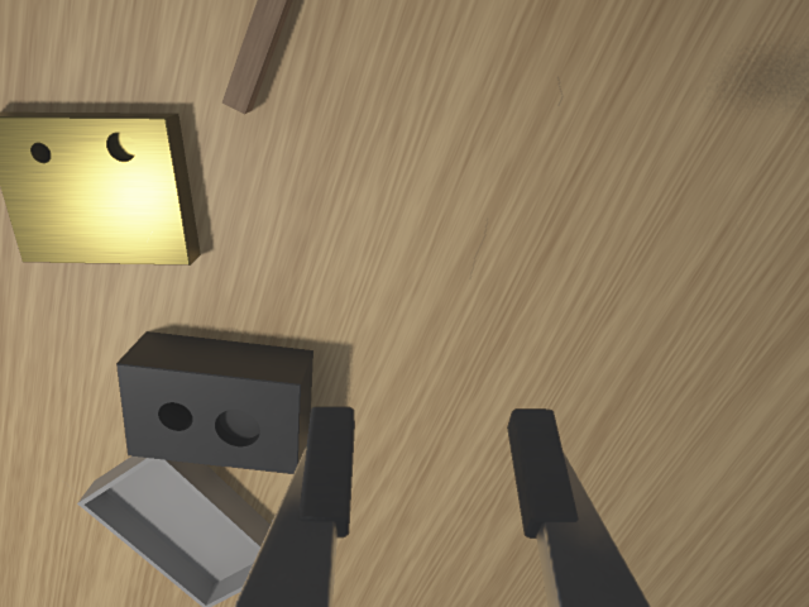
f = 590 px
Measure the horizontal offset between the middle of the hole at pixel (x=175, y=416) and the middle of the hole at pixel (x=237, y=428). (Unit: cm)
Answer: around 2.8 centimeters
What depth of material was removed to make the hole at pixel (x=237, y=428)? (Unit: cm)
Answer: around 0.6 centimeters
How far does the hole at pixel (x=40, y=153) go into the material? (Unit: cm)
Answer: around 0.9 centimeters
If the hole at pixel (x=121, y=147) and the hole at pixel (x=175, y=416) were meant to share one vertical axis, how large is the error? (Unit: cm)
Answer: around 11.5 centimeters
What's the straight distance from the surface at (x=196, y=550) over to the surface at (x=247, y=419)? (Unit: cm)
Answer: around 12.1 centimeters
